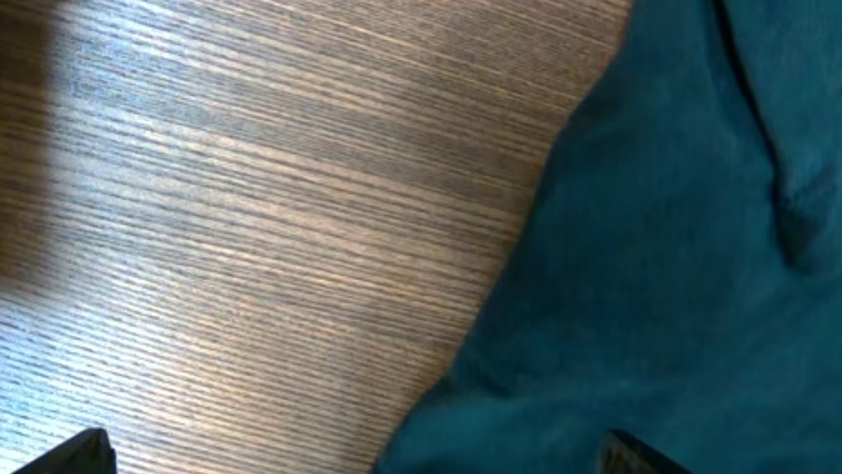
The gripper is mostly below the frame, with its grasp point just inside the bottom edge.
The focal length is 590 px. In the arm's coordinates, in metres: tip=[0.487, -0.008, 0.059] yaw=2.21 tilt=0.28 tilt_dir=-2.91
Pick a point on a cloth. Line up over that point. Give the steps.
Cloth: pixel (712, 311)
Where the gripper would land: (328, 323)
Offset right in the image ≈ 0.109 m
Offset up in the image ≈ 0.002 m
Image right, in the arm's axes = (cos(yaw), sin(yaw)) = (cos(2.21), sin(2.21)) = (-0.597, 0.803)
Image up, in the arm's axes = (-sin(yaw), cos(yaw)) = (-0.803, -0.597)
Move = offset right × image right + offset up × image up = 0.109 × (-0.597, 0.803) + 0.002 × (-0.803, -0.597) = (-0.067, 0.086) m
Goal = tip + move = (0.487, -0.008) + (-0.067, 0.086) = (0.420, 0.078) m
Length of the move = √((-0.067)² + 0.086²) = 0.109 m
Already lined up (within 0.02 m)? 0.109 ≥ 0.02, so no
